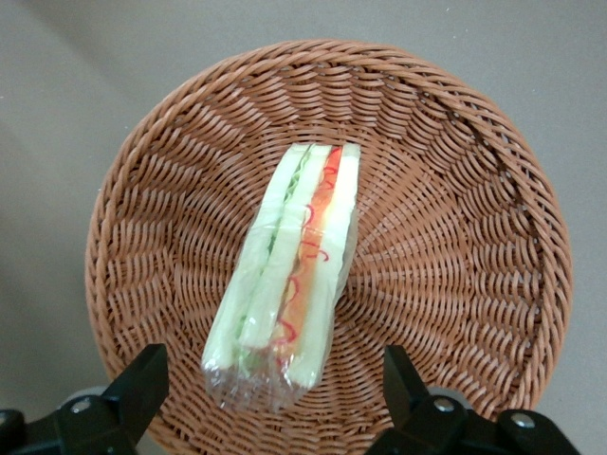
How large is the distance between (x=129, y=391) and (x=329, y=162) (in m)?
0.154

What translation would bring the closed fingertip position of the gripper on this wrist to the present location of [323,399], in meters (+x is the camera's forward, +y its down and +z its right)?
(0.107, 0.071, 0.025)

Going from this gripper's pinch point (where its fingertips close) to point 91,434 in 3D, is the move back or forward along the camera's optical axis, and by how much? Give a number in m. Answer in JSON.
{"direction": "back", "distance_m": 0.073}

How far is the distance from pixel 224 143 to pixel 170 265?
9.9 centimetres

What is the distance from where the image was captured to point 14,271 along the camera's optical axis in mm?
300

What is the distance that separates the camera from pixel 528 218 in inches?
8.20

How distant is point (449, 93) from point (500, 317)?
143 mm

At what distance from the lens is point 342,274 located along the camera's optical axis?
7.40 inches

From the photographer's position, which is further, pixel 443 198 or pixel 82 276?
pixel 82 276

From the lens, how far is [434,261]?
9.86 inches

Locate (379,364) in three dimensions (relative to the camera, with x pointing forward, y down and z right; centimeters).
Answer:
(26.3, 9.5, 5.3)

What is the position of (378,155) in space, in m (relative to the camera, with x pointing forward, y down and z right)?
(0.251, -0.052, 0.050)

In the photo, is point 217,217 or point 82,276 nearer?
point 217,217

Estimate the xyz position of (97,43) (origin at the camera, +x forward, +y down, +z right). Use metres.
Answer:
(0.274, -0.142, -0.157)

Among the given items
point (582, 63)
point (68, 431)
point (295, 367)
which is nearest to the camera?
point (68, 431)

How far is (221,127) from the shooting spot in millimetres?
242

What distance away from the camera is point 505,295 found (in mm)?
232

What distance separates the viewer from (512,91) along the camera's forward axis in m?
0.250

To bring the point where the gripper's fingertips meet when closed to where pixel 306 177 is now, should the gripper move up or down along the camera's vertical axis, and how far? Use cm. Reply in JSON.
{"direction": "up", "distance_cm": 8.3}

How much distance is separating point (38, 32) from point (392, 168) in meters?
0.283

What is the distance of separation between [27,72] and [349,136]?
252 mm

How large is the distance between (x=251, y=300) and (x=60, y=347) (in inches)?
9.35

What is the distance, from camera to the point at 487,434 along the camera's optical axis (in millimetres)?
98

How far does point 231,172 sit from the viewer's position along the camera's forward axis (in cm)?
26.4

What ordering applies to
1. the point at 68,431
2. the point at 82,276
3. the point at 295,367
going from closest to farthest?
1. the point at 68,431
2. the point at 295,367
3. the point at 82,276

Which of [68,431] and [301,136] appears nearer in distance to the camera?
[68,431]

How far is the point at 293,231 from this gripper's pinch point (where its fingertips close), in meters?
0.057
